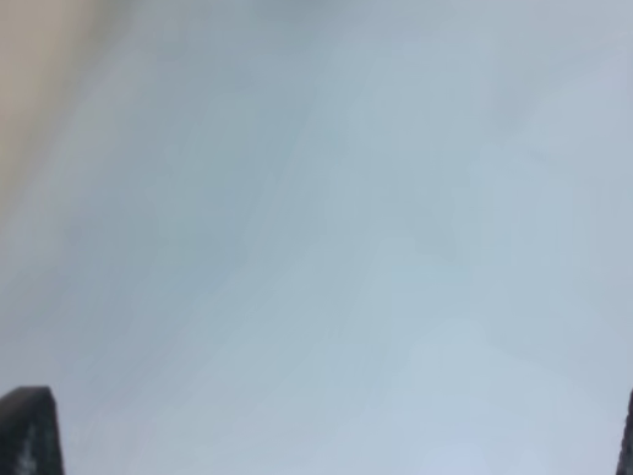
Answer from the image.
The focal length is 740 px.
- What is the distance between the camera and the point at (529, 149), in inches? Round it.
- 8 in
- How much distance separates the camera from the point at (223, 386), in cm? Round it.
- 22 cm
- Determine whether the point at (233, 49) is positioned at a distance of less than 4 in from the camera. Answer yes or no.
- No
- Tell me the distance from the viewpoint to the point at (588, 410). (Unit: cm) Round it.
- 20 cm
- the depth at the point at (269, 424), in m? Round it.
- 0.21 m
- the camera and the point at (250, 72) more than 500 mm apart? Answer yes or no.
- No
